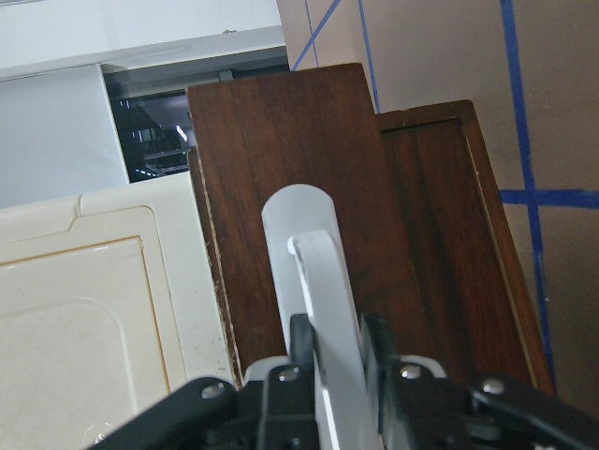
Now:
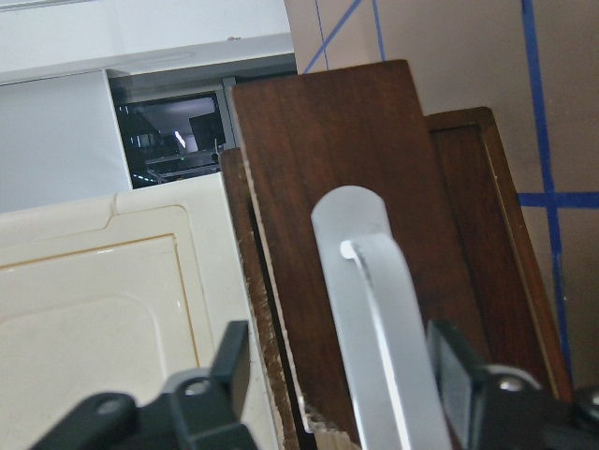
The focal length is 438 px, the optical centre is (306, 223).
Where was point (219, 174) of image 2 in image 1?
[188, 173]
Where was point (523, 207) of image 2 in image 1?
[505, 205]
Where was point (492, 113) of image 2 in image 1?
[474, 107]
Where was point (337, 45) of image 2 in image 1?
[324, 37]
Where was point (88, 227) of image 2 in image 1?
[50, 230]
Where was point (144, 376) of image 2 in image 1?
[110, 383]
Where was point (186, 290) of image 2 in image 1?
[153, 294]
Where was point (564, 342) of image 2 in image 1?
[547, 345]
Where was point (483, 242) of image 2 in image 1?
[463, 241]
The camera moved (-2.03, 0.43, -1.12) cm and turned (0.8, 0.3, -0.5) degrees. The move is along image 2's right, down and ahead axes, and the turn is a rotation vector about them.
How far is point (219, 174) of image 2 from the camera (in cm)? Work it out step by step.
In image 1: (188, 173)
Lens distortion: small
Without the rotation = (188, 173) rotated by (-0.8, -0.3, 0.5) degrees = (186, 178)
Disparity in x = 186 - 219 = -33 px
Pixels from centre = 186 - 306 = -120 px
Depth = (focal length * move right - pixels from centre * move ahead) / disparity = (438 * (-2.03) - (-120) * (-1.12)) / (-33) = (-889.14 - 134.4) / (-33) = -1023.54 / (-33) = 31.0 cm
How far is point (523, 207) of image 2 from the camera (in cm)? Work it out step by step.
In image 1: (505, 205)
Lens distortion: small
Without the rotation = (505, 205) rotated by (-0.8, -0.3, 0.5) degrees = (502, 213)
Disparity in x = 502 - 523 = -21 px
Pixels from centre = 502 - 306 = 196 px
Depth = (focal length * move right - pixels from centre * move ahead) / disparity = (438 * (-2.03) - 196 * (-1.12)) / (-21) = (-889.14 - (-219.52)) / (-21) = -669.62 / (-21) = 31.9 cm
